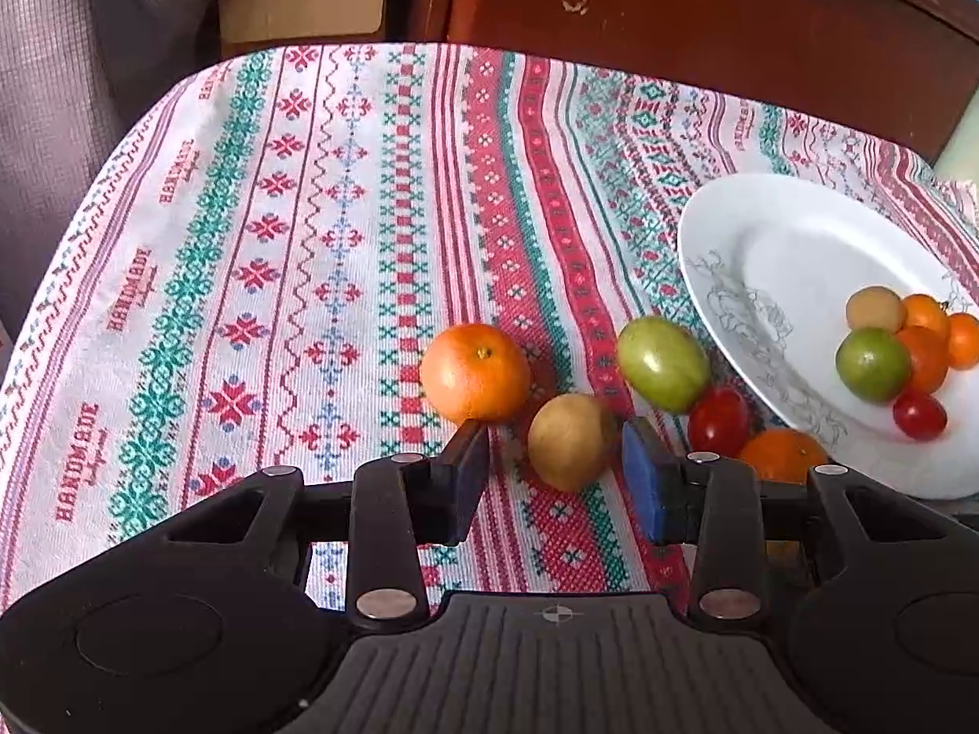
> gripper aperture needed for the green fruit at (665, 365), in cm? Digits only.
3.5
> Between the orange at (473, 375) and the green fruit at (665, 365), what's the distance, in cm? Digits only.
6.6
